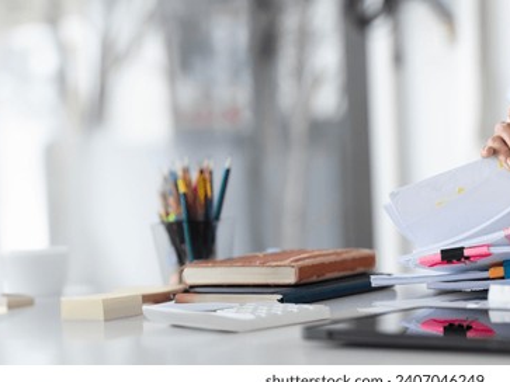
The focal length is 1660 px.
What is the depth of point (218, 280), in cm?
160.4
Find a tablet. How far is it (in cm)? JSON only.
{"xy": [478, 330], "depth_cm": 126.3}
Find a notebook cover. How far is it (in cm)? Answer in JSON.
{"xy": [295, 290], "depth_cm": 155.4}
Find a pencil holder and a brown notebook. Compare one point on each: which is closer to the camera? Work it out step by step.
Pencil holder: at (200, 243), depth ≈ 180.4 cm
Brown notebook: at (280, 267), depth ≈ 157.5 cm
Comparison: 157.5 < 180.4
Closer to the camera: brown notebook
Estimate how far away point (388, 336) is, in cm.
124.7
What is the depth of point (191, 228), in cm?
179.9
